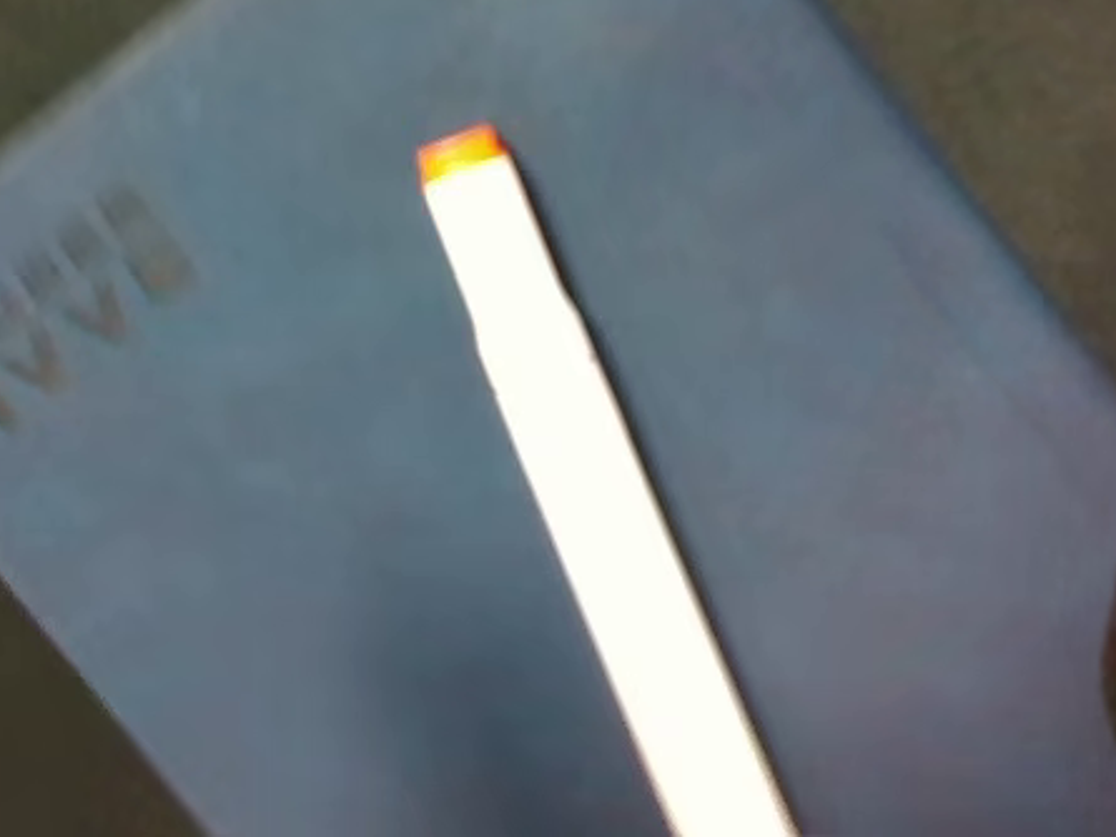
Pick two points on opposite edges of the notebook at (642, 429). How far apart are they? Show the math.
Physical span: about 15.5 cm
Edges: (183, 795), (954, 181)
Apparent span = sqrt((954 - 183)^2 + (795 - 181)^2) = 986 px
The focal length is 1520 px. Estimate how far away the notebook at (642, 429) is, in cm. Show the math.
Distance from the camera = focal length * physical span / apparent span = 1520 * 15.5 / 986 = 23.9 cm
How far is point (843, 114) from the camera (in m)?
0.232
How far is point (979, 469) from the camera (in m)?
0.234
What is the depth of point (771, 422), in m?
0.234
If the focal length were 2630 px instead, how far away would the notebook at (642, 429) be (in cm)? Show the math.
Distance from the camera = focal length * physical span / apparent span = 2630 * 15.5 / 986 = 41.3 cm
